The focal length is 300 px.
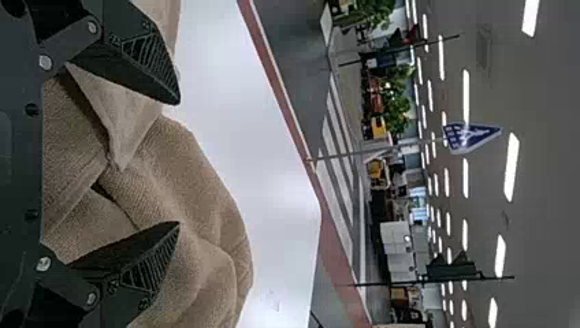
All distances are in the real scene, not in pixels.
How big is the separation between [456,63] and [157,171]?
26.045ft

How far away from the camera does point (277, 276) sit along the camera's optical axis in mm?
486

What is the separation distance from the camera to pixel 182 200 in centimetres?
27.1

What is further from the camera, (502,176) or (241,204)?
(502,176)

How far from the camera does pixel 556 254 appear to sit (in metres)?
3.699

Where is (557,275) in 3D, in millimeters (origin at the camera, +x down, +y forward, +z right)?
(1446, 3764, 3423)

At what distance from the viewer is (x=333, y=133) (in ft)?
17.735

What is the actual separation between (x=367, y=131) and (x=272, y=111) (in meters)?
9.241

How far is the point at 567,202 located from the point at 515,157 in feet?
4.041

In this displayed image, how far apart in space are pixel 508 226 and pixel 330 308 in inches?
148.26

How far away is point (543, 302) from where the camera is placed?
4.284 metres

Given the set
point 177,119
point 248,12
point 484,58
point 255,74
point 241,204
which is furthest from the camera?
point 484,58

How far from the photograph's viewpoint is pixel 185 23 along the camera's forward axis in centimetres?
35.3

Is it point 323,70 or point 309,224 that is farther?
point 323,70

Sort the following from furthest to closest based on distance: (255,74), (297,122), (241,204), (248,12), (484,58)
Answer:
(484,58)
(297,122)
(248,12)
(255,74)
(241,204)

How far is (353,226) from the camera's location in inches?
226.41

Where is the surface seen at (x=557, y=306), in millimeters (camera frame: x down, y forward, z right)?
(1930, 3935, 3572)

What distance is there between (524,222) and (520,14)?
2.949 meters

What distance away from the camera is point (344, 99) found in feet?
23.554

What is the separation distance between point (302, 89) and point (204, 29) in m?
3.769

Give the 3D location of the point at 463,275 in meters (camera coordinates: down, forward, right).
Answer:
(1.595, 4.150, 2.442)

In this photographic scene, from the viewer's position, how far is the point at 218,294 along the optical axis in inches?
10.84
